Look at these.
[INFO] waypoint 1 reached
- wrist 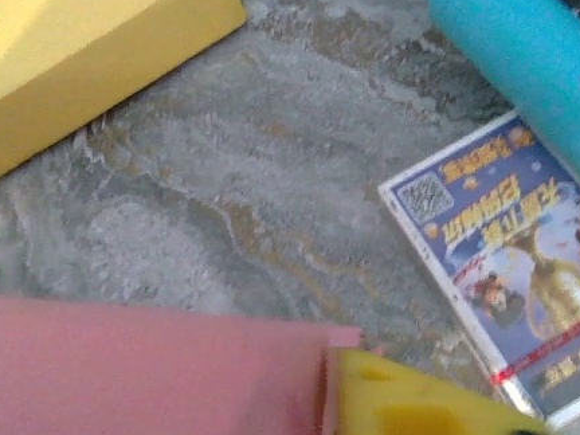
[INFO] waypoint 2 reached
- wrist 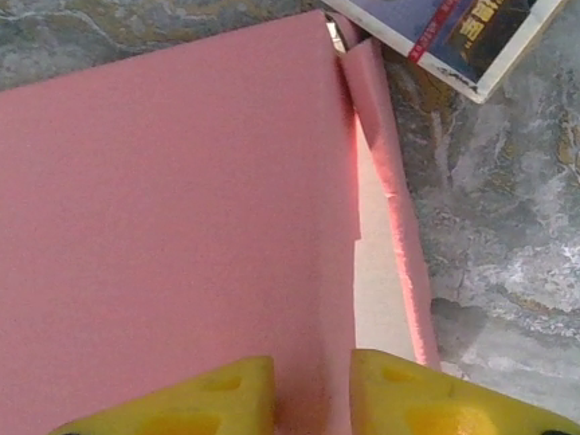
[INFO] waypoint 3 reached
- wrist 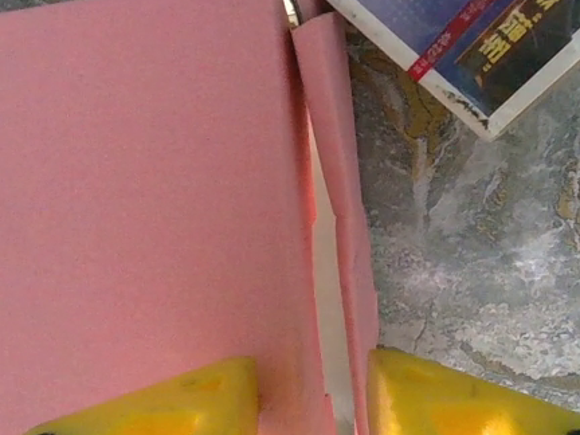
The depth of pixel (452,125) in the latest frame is 11.1 centimetres.
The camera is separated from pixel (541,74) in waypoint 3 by 8.3 centimetres.
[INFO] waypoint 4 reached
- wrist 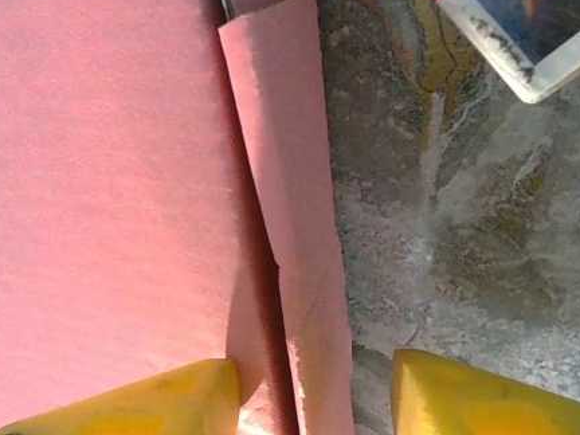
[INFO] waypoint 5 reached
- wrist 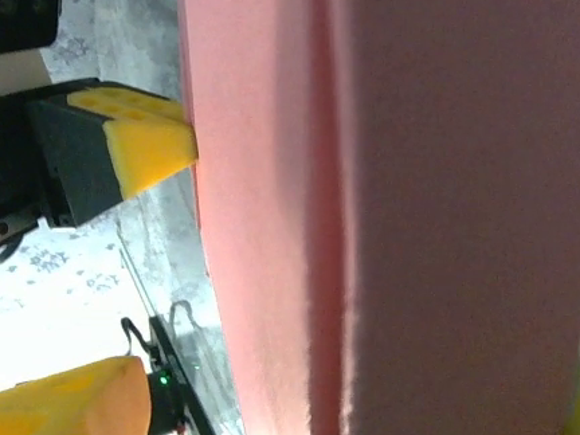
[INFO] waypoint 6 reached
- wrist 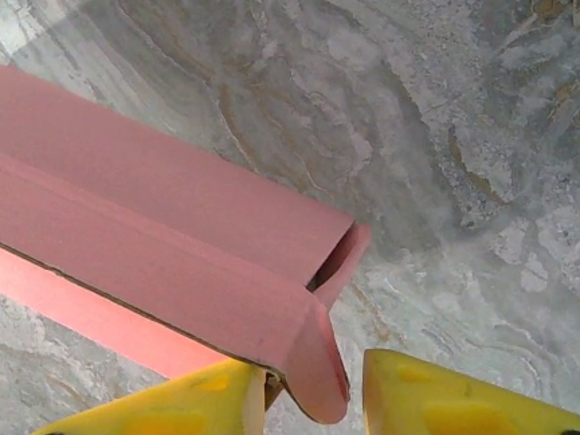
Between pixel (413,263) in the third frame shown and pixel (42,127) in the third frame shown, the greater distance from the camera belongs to pixel (413,263) in the third frame shown.
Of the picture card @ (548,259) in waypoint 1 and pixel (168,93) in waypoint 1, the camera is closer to the picture card @ (548,259) in waypoint 1.
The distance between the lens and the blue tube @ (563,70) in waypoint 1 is 15.2 centimetres.
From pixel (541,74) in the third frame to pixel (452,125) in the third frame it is 2.8 centimetres.
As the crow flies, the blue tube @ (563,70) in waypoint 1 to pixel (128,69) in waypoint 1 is 16.5 centimetres.
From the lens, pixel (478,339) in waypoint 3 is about 13.5 centimetres away.
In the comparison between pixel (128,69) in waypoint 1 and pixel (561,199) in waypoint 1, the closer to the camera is pixel (561,199) in waypoint 1.
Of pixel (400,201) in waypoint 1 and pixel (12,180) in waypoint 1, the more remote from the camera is pixel (12,180) in waypoint 1.
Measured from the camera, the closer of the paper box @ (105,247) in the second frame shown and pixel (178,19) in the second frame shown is the paper box @ (105,247) in the second frame shown.
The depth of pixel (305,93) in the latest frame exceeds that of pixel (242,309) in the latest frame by 12.7 centimetres.
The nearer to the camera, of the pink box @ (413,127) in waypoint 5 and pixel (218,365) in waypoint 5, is the pink box @ (413,127) in waypoint 5.
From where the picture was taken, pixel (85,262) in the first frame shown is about 21.1 centimetres away.
